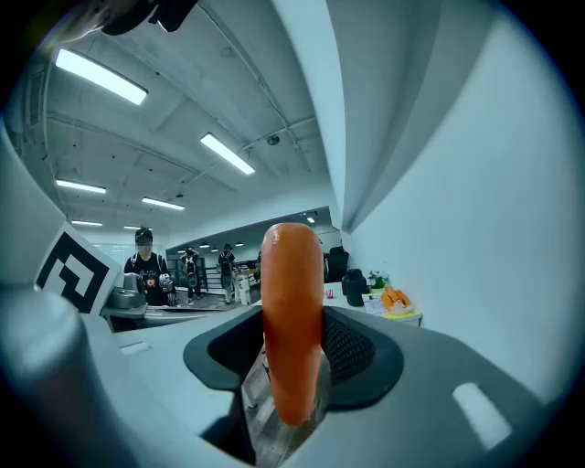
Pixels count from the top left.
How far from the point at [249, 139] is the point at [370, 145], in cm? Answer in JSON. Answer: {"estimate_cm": 234.6}
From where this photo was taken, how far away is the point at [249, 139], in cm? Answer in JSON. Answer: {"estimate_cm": 207.5}
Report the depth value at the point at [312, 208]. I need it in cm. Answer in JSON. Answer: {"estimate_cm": 323.3}
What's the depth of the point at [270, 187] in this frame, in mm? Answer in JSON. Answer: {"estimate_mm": 3686}
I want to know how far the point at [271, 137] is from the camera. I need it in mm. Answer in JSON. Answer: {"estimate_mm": 1873}
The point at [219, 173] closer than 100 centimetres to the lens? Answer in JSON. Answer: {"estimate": false}
